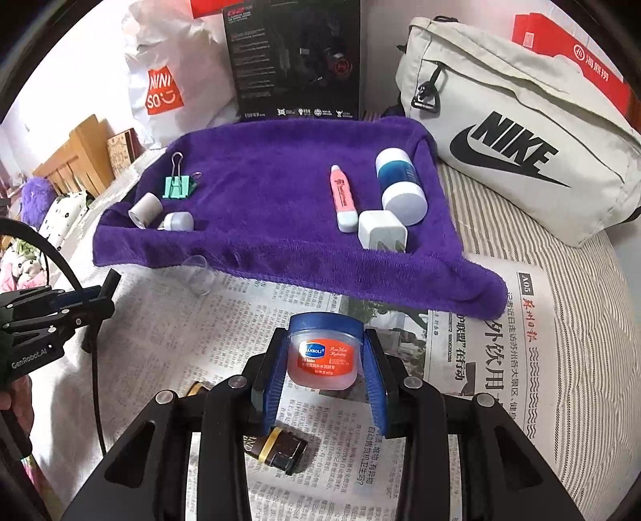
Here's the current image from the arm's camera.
(1) what's the real distance the newspaper at (160,321) to the towel at (273,180)
No need to be exact.
Solution: 173 mm.
(2) Which one is less deep in the scene, the towel at (273,180) or the newspaper at (160,321)?
Solution: The newspaper.
(3) Depth reading at the small lip balm jar at (323,353)? No need to be exact.
Solution: 103 mm.
(4) What's nearer the camera in this picture, the point at (273,280) or the dark gold-banded bottle at (281,449)?
Solution: The dark gold-banded bottle at (281,449).
(5) Distance of the point at (166,224) relative to the small lip balm jar at (323,353)? No need to be exact.
Solution: 180 mm.
(6) What's the distance to the point at (166,224) from the camera position? No need to be exact.
Solution: 184 mm.
(7) How far does the point at (520,189) lie from the point of view of this shot? No need to be exact.
Solution: 196 mm.
(8) From where the camera stands, is the point at (279,186) or the point at (173,373) closer?
Solution: The point at (173,373).
